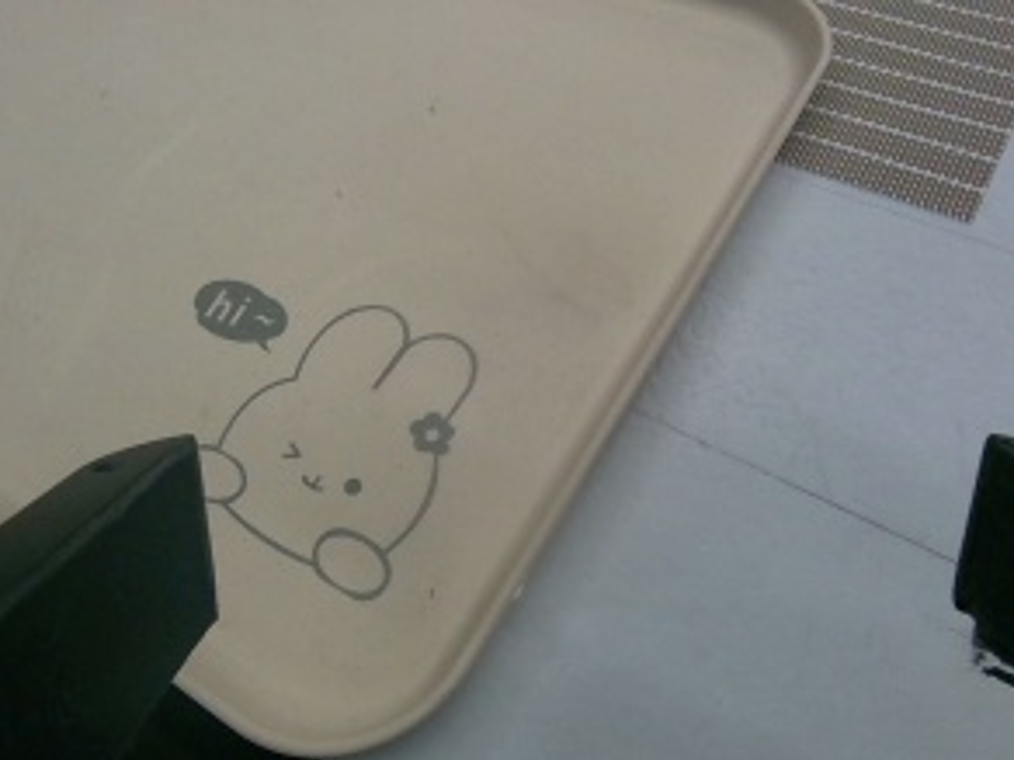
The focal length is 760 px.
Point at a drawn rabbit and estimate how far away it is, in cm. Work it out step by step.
Position in the image: (321, 459)
Edges: (277, 549), (400, 316)
Size in pixels = sqrt((400 - 277)^2 + (549 - 316)^2) = 263 px
Actual size ≈ 7.1 cm
Depth = focal length * actual size / size in pixels = 760 * 7.1 / 263 = 20.5 cm
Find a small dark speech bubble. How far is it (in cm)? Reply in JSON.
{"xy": [241, 314], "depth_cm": 21.9}
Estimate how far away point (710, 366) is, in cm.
19.8
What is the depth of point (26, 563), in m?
0.06
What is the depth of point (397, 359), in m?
0.21
